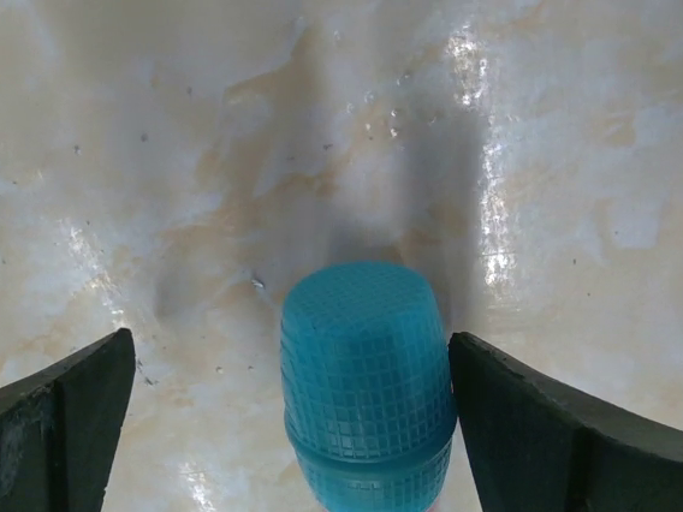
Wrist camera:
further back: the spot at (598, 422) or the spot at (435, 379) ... spot at (435, 379)
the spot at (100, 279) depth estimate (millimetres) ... 153
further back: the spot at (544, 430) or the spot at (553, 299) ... spot at (553, 299)
